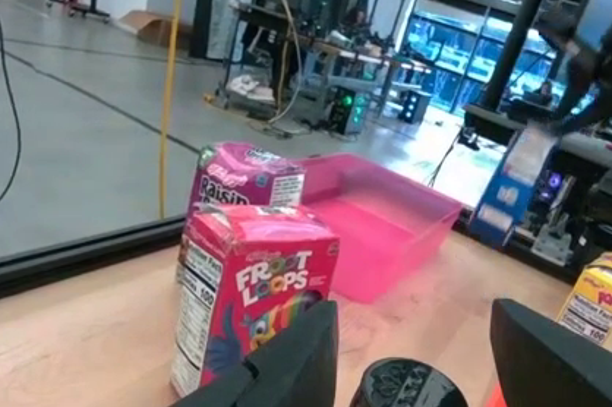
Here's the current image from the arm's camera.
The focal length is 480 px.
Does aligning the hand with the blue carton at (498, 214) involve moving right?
Yes.
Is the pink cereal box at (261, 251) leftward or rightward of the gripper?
Left, I think.
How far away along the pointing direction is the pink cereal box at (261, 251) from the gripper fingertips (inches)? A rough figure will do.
About 5 in, forward only.
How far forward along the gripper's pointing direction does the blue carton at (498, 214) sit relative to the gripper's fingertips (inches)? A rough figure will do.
14 in from the fingertips.
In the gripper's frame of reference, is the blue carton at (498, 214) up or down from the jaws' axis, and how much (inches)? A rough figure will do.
Move the gripper 4 in down.
